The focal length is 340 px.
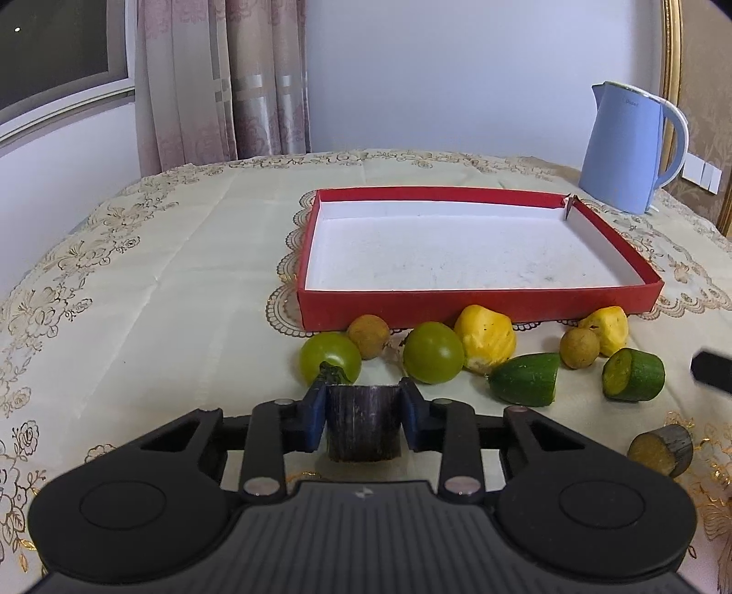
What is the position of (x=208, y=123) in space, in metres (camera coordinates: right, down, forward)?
(-0.390, -0.459, 0.715)

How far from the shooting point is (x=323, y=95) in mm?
1139

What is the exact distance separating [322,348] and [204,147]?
795 millimetres

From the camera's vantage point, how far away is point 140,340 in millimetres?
219

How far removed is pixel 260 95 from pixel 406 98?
1.757ft

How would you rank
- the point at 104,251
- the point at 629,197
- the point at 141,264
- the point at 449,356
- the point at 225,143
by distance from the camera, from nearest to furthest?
the point at 449,356 < the point at 141,264 < the point at 104,251 < the point at 629,197 < the point at 225,143

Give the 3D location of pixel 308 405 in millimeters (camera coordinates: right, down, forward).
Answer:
(-18, 34, 109)

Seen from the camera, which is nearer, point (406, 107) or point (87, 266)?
point (87, 266)

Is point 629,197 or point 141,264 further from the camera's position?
point 629,197

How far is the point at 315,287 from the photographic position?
266 mm

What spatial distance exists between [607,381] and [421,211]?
0.854 feet

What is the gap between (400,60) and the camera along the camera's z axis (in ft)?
3.187

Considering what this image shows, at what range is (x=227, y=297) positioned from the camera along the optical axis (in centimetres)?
26.0

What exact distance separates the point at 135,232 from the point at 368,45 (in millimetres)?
1079

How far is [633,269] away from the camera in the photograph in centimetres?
26.1

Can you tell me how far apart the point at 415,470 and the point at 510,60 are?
3.955ft

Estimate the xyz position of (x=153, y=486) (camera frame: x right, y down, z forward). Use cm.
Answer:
(-4.3, 3.7, 5.3)

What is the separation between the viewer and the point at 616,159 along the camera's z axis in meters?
0.434

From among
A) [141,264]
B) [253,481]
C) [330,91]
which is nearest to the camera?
[253,481]

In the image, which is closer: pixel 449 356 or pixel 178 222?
pixel 449 356

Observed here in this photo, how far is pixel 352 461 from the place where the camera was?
0.126 metres

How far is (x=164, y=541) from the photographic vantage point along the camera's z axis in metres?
0.039

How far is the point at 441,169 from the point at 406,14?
842mm
